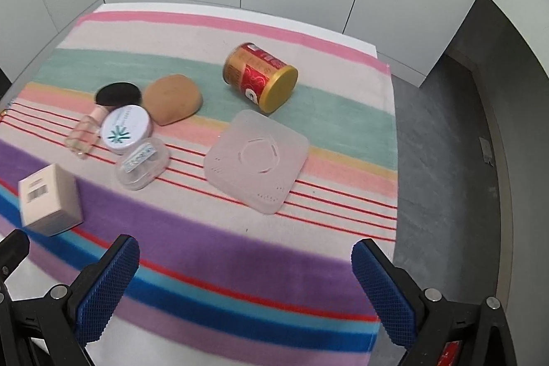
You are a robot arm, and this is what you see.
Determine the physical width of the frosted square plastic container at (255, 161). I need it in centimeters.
It's about 8.0 centimeters across.
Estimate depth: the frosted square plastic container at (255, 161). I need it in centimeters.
The camera is 22.8 centimeters from the frosted square plastic container at (255, 161).
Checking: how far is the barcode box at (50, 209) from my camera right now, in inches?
About 6.9 inches from the camera.
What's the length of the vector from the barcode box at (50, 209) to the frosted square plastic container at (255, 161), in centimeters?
About 19.3 centimeters, straight-line.
